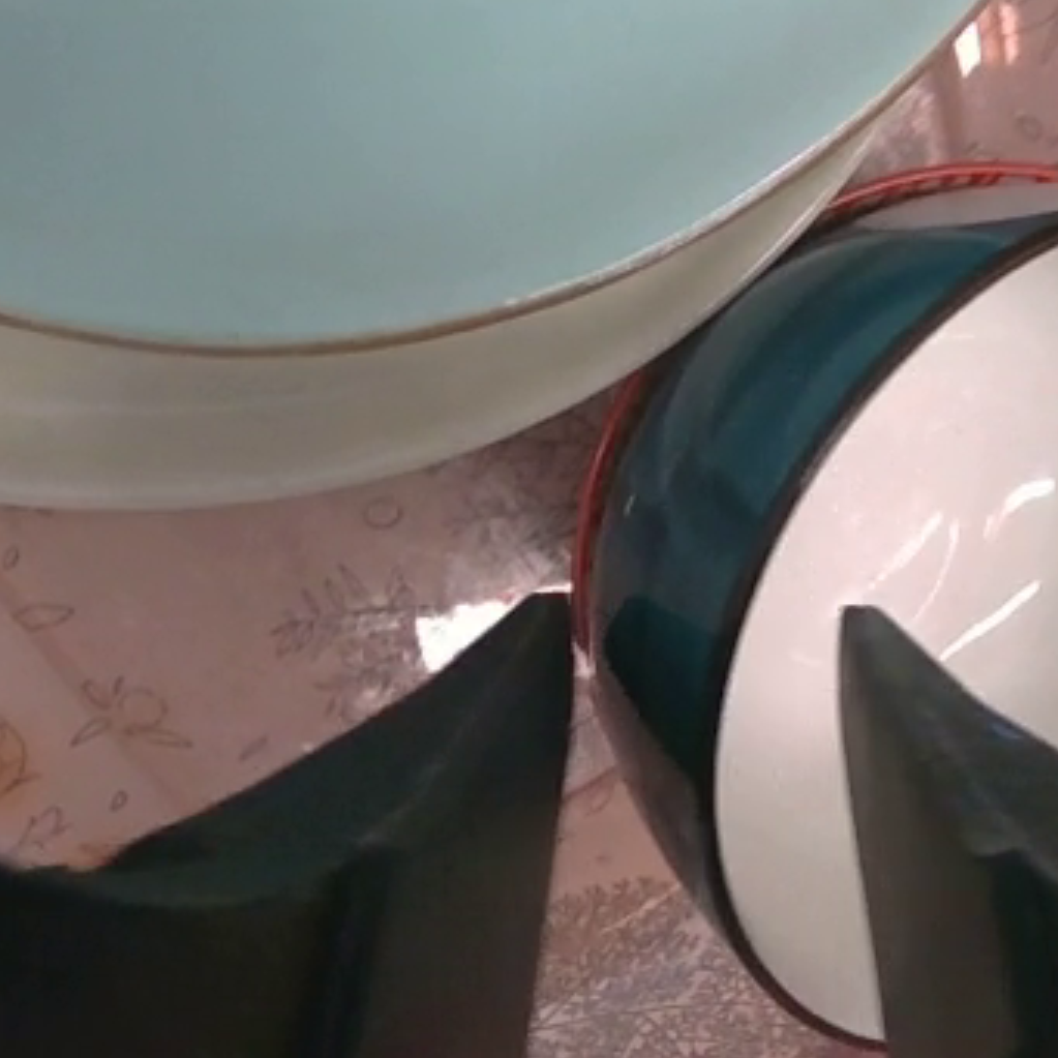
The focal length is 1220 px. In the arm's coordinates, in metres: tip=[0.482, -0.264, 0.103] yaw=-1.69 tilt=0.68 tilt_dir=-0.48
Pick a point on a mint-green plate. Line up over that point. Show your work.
Mint-green plate: pixel (259, 35)
Going straight down, the gripper lands at: (702, 626)
Offset right in the image ≈ -0.046 m
Offset up in the image ≈ 0.067 m
Image right, in the arm's axes = (cos(yaw), sin(yaw)) = (cos(-1.69), sin(-1.69)) = (-0.119, -0.993)
Image up, in the arm's axes = (-sin(yaw), cos(yaw)) = (0.993, -0.119)
Move = offset right * image right + offset up * image up = -0.046 * (-0.119, -0.993) + 0.067 * (0.993, -0.119) = (0.072, 0.038) m
Target = tip + move = (0.482, -0.264) + (0.072, 0.038) = (0.554, -0.226) m
Distance to move = sqrt(0.072^2 + 0.038^2) = 0.081 m
Lined up before moving (within 0.02 m)? 0.081 >= 0.02, so no
